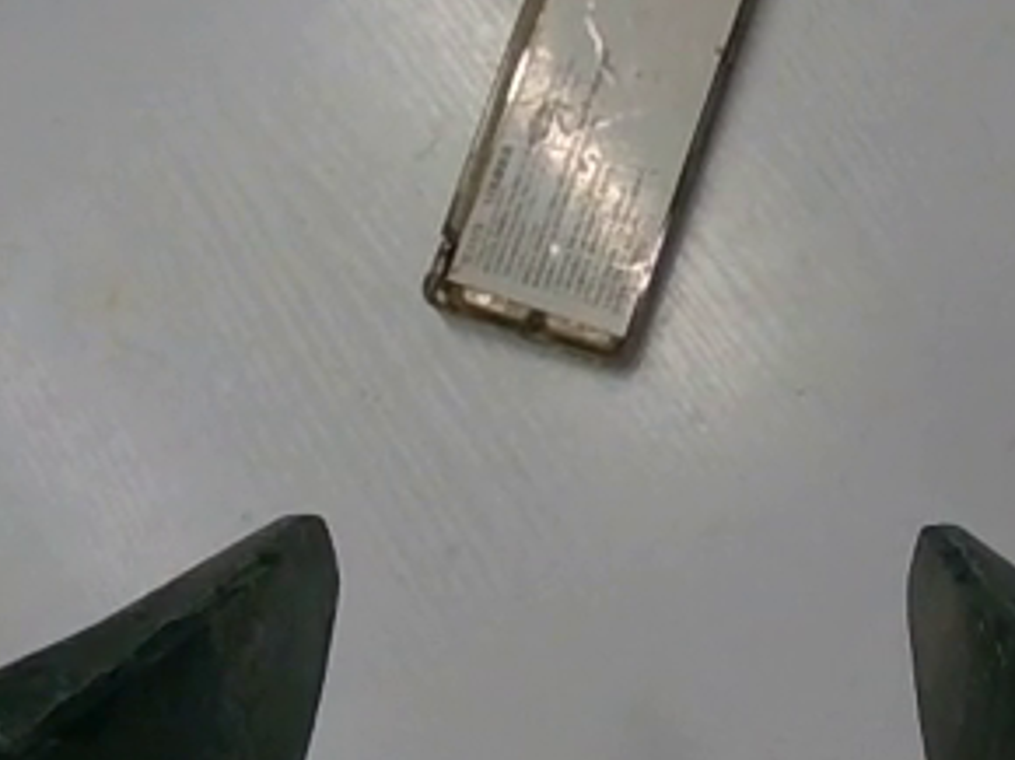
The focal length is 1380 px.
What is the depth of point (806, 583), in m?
0.316
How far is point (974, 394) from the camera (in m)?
0.317
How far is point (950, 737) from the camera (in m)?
0.128
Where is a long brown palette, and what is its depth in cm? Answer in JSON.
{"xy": [610, 75], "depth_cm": 32.6}
